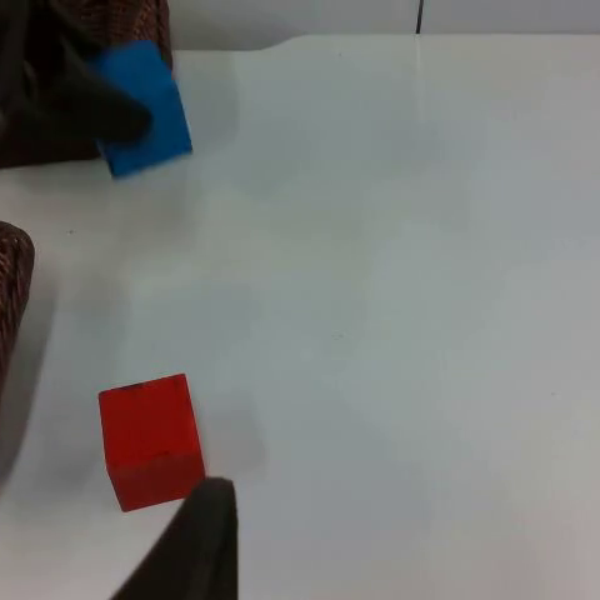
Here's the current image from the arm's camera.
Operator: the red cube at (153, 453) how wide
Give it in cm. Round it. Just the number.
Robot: 5
